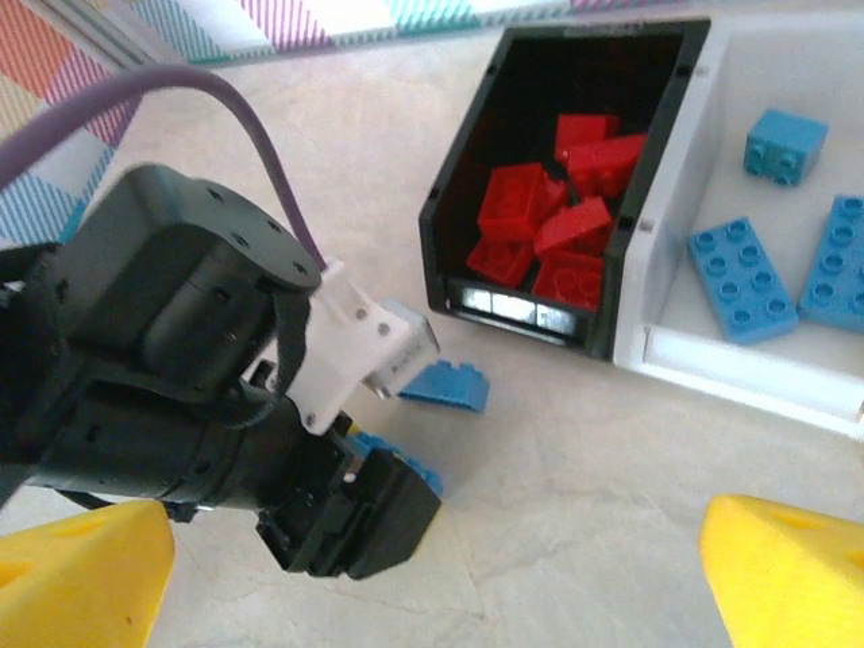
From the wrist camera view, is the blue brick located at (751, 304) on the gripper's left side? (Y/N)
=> N
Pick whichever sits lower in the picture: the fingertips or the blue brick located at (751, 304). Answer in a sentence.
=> The fingertips are lower in the picture.
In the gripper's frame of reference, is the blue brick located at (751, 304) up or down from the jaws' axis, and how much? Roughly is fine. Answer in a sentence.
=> It's 4 cm down.
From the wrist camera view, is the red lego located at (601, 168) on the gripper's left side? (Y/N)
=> N
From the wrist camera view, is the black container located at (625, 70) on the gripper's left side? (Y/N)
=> N
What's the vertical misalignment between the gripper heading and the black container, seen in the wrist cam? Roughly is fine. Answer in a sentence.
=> Nudge it 7 cm up.
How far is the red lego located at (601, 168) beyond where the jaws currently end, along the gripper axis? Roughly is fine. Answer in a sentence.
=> That'd be 26 cm.
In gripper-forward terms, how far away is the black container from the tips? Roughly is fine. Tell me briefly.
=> Still 28 cm.
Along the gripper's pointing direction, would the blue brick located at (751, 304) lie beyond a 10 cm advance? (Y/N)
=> Y
